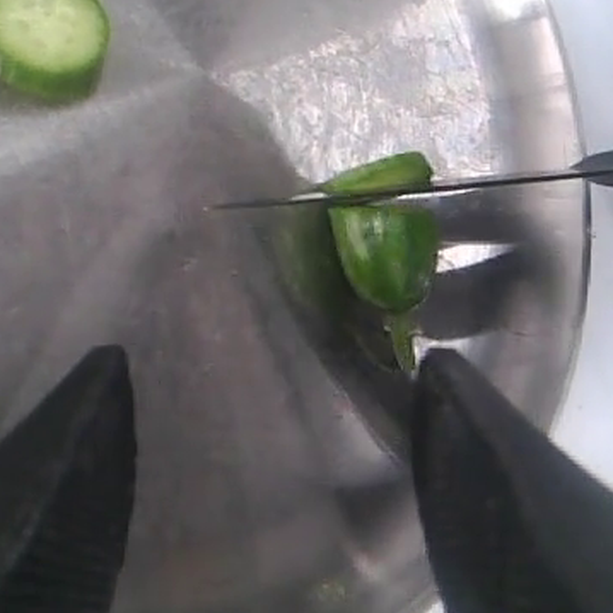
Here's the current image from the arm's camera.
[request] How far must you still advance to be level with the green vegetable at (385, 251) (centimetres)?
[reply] 6.8
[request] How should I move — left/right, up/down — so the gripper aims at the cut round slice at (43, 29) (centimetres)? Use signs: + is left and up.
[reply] +4.5, +4.3
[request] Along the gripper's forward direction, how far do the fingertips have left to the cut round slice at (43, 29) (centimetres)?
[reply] 6.3
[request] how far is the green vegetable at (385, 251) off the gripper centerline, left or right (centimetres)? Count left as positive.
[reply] -2.5
